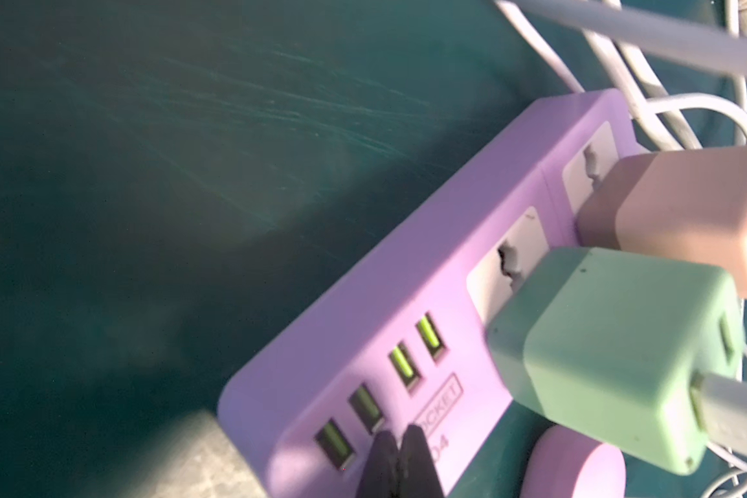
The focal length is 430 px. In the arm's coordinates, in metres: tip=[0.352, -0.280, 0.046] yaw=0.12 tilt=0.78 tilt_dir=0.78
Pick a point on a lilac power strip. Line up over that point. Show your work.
Lilac power strip: pixel (392, 279)
Spot straight below the gripper: (384, 425)
Offset right in the picture ~ 0.010 m
Offset up in the picture ~ 0.028 m
Picture right, in the arm's axes = (cos(yaw), sin(yaw)) = (cos(0.12), sin(0.12)) = (0.993, 0.120)
Picture up, in the arm's axes = (-sin(yaw), cos(yaw)) = (-0.120, 0.993)
Move = offset right * picture right + offset up * picture up = 0.010 * (0.993, 0.120) + 0.028 * (-0.120, 0.993) = (0.007, 0.029) m
New position = tip + move = (0.352, -0.280) + (0.007, 0.029) = (0.359, -0.251) m
Distance to move = sqrt(0.007**2 + 0.029**2) = 0.030 m
Lined up to begin with (within 0.02 m)? 0.030 >= 0.02, so no
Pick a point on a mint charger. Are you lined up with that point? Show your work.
Mint charger: pixel (613, 351)
Spot straight below the gripper: (384, 425)
Offset right in the picture ~ 0.040 m
Offset up in the picture ~ 0.016 m
Picture right, in the arm's axes = (cos(yaw), sin(yaw)) = (cos(0.12), sin(0.12)) = (0.993, 0.120)
Picture up, in the arm's axes = (-sin(yaw), cos(yaw)) = (-0.120, 0.993)
Move = offset right * picture right + offset up * picture up = 0.040 * (0.993, 0.120) + 0.016 * (-0.120, 0.993) = (0.038, 0.021) m
New position = tip + move = (0.352, -0.280) + (0.038, 0.021) = (0.390, -0.259) m
Distance to move = sqrt(0.038**2 + 0.021**2) = 0.043 m
Lined up (within 0.02 m)? 0.043 >= 0.02, so no
